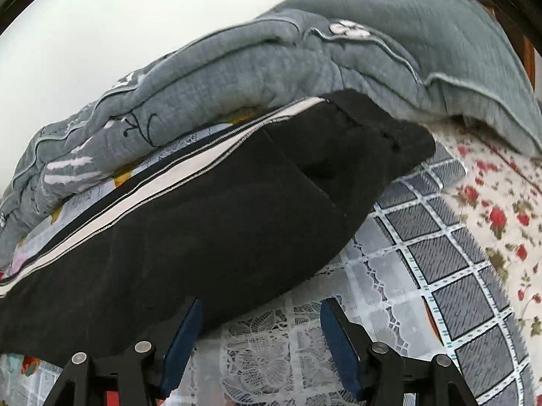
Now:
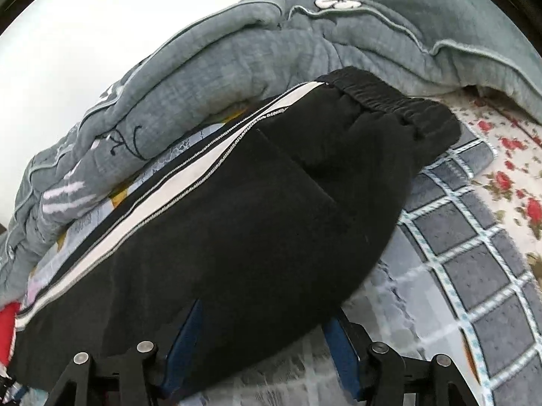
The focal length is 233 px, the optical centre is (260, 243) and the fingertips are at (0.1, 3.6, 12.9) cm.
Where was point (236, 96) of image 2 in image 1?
[246, 101]
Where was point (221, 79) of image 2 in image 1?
[236, 84]
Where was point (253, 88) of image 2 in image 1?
[262, 96]
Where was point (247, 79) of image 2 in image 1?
[259, 88]
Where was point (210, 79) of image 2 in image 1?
[227, 82]
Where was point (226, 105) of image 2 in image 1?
[236, 108]
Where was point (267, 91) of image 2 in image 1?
[274, 100]
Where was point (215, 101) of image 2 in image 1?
[227, 103]
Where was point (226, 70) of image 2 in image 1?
[241, 76]
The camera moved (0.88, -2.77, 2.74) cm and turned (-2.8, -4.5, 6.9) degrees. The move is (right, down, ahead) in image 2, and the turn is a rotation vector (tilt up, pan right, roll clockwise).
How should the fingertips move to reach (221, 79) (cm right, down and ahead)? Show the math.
Same point in image 1: (236, 84)
Lens distortion: too large to triangulate
Depth ≈ 23.4 cm
Right of the camera ≈ -4.9 cm
Down from the camera ≈ -20.3 cm
From the fingertips = (right, down, depth) - fingertips = (-4.9, -20.3, 23.4) - (0.1, 3.6, 12.9) = (-5.0, -23.9, 10.5) cm
Would closing now pinch that exact spot? no
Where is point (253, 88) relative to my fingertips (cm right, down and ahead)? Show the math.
Same point in image 1: (262, 96)
Lens distortion: too large to triangulate
Depth ≈ 25.2 cm
Right of the camera ≈ -1.0 cm
Down from the camera ≈ -20.0 cm
From the fingertips = (right, down, depth) - fingertips = (-1.0, -20.0, 25.2) - (0.1, 3.6, 12.9) = (-1.1, -23.6, 12.3) cm
Would closing now pinch that exact spot? no
